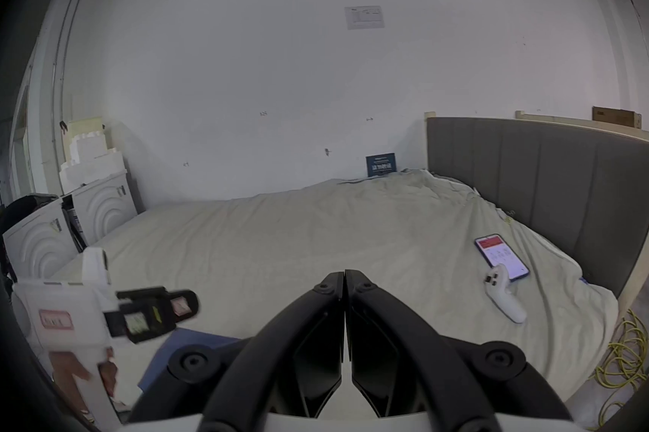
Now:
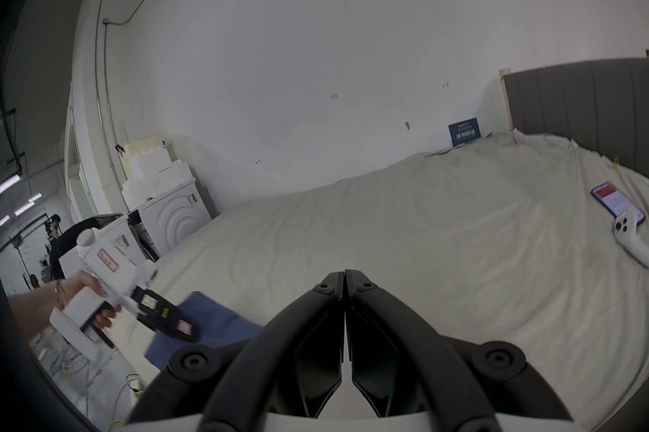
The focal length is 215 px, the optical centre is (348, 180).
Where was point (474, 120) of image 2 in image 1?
[392, 155]
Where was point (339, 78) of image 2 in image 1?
[271, 97]
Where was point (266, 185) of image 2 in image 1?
[191, 188]
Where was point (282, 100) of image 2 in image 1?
[216, 108]
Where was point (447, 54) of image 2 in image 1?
[378, 90]
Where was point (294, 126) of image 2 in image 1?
[223, 136]
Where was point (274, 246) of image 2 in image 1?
[184, 252]
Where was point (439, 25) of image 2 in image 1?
[376, 62]
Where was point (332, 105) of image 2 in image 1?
[260, 122]
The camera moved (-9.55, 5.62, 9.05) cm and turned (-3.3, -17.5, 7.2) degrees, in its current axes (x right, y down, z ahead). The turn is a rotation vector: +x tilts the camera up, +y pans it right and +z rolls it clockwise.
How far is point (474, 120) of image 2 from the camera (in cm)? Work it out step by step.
Match in image 1: (392, 155)
Lens distortion: too large to triangulate
Depth by eye ~ 103.5 cm
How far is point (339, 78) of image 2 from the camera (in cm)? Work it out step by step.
Match in image 1: (271, 97)
Lens distortion: too large to triangulate
Depth by eye ~ 110.6 cm
